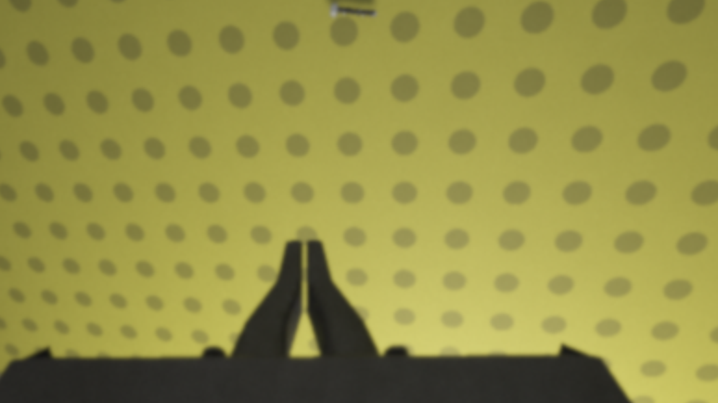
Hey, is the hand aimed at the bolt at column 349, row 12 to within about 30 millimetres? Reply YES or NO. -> NO
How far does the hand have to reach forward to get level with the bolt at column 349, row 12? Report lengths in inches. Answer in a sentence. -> Along the gripper's pointing direction, the bolt at column 349, row 12 lies ahead of the fingertips by 11.3 inches.
